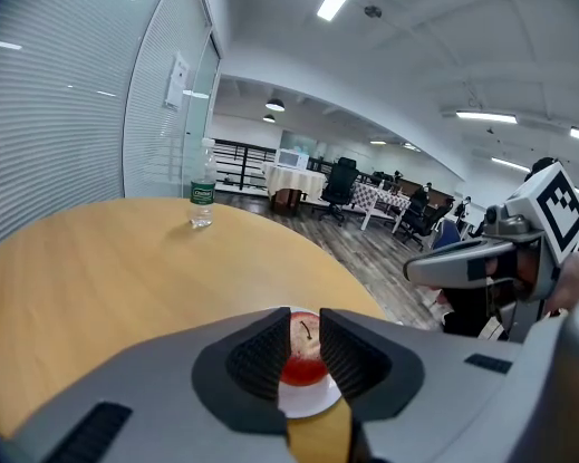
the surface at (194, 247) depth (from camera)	37cm
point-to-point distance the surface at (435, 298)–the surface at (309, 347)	222cm
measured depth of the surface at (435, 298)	147cm
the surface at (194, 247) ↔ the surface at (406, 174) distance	613cm
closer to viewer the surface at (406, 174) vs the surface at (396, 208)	the surface at (396, 208)
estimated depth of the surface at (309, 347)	15cm
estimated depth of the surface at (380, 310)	29cm
